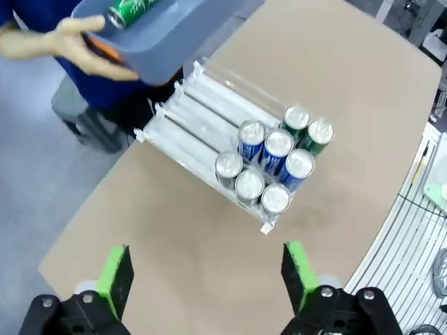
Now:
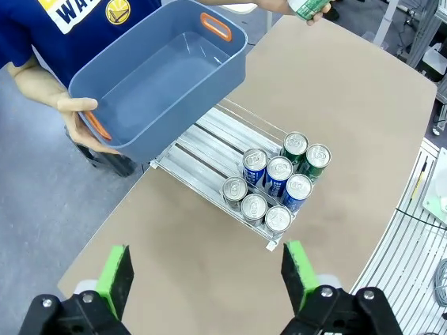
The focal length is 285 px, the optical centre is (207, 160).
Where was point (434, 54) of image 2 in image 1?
[435, 40]
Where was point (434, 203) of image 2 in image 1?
[435, 190]
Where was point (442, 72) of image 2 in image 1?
[442, 58]
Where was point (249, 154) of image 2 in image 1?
[245, 126]
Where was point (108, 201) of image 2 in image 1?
[96, 179]
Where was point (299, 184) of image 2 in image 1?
[299, 161]
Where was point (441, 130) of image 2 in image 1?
[439, 117]
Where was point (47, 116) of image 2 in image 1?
[35, 92]
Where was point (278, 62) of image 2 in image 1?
[276, 34]
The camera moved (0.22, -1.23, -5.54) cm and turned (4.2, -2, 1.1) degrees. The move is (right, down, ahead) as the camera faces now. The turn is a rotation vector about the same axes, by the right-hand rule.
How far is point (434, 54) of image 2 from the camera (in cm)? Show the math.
Same point in image 1: (435, 40)
Lens distortion: too large to triangulate
Depth by eye ≈ 145.6 cm
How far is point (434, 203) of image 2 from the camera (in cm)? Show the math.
Same point in image 1: (435, 190)
Lens distortion: too large to triangulate
Depth by eye ≈ 70.4 cm
